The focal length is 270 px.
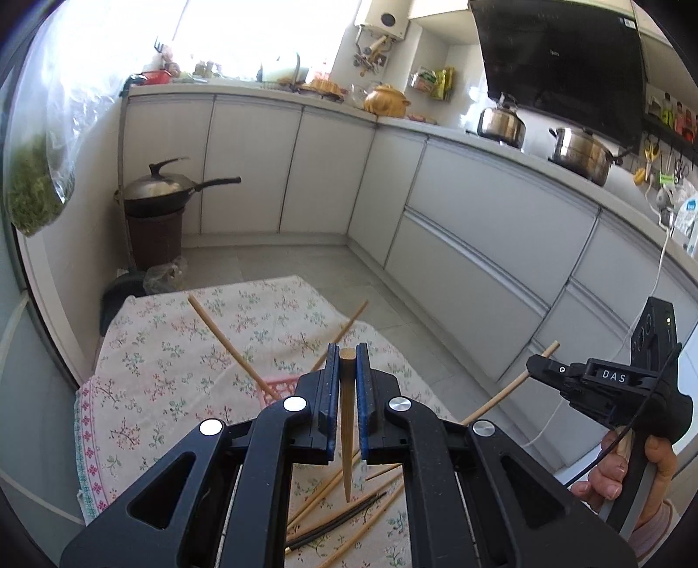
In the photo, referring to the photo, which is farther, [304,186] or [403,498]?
[304,186]

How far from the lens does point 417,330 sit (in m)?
1.089

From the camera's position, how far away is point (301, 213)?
1344mm

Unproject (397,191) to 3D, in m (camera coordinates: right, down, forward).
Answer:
(0.218, -0.418, 1.156)

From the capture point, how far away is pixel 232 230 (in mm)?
1217

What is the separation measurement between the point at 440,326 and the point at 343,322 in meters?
0.572

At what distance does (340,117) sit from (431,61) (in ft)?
2.989

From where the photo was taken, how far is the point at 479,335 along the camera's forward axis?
84.5 centimetres

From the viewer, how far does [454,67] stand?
49.94 inches

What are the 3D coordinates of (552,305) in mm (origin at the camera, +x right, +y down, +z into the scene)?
(579, 59, 609)

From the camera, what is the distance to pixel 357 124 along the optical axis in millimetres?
1177

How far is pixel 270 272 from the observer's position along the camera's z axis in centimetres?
118.9

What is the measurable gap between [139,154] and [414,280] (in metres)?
1.304

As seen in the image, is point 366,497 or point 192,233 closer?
point 366,497

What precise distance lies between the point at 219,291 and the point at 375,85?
1743 mm

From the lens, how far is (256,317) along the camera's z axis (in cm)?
53.1

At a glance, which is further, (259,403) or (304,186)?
(304,186)

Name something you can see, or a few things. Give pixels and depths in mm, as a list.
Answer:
- plastic lattice utensil basket (280, 386): 321 mm
- square fabric tablecloth (175, 350): 395 mm
- pale grey cabinet doors (481, 210): 799 mm
